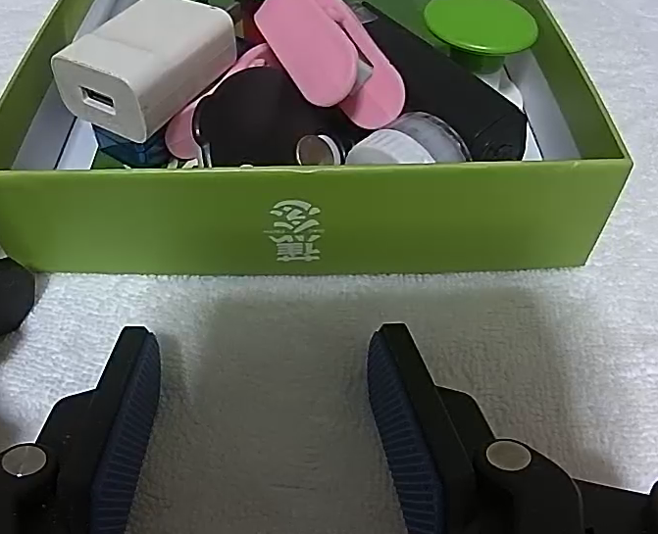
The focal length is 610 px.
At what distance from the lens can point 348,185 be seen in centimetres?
11.5

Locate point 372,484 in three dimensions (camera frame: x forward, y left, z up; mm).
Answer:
(112, -9, -42)

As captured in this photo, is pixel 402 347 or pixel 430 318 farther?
pixel 430 318

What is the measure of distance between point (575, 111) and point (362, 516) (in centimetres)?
10.7

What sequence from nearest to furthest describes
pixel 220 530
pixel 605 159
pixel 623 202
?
pixel 220 530
pixel 605 159
pixel 623 202

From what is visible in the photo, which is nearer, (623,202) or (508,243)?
(508,243)

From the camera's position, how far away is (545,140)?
16.2 centimetres

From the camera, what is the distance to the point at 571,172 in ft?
0.379

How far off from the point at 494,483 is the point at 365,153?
3.13 inches

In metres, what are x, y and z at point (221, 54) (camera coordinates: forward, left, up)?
(0.147, 0.027, 0.055)

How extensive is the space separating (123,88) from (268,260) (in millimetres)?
52

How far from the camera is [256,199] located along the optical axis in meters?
0.118

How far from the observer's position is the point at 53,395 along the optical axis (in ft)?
0.394

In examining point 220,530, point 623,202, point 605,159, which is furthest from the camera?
point 623,202

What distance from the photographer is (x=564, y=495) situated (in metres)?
0.074

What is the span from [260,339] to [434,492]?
0.206 ft

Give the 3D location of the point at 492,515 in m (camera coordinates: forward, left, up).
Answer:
(0.073, -0.022, -0.033)

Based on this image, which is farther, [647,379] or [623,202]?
[623,202]

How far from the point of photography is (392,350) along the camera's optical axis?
111mm

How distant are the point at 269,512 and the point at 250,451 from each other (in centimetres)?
1.3

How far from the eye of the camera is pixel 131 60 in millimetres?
132

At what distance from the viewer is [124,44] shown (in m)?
0.137
